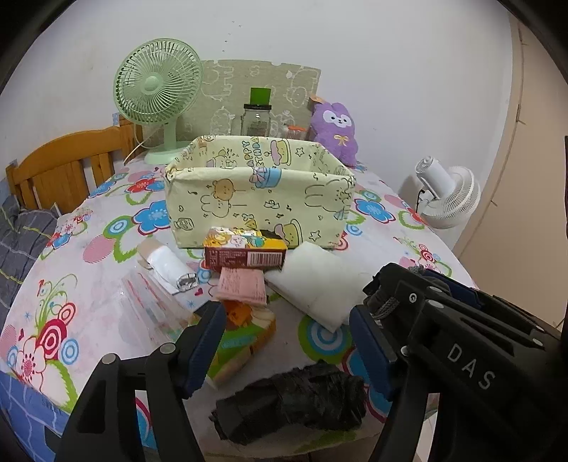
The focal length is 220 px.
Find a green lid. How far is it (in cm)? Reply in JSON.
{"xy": [259, 95], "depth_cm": 44.7}
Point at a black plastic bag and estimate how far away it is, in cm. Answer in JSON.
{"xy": [320, 397], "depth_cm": 10.6}
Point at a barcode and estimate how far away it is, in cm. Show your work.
Position in the image: (255, 258)
Opposite edges: (247, 258), (281, 259)
Span in pixels = sqrt((281 - 247)**2 + (259 - 258)**2) = 34 px
Real span ~ 3.1 cm
Distance from the camera = focal length * real span / span in pixels = 220 * 3.1 / 34 = 20.1 cm
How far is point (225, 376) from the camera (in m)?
0.13
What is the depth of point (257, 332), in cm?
15.2
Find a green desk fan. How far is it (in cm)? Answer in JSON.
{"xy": [162, 95], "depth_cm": 32.7}
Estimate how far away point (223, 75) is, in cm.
48.6
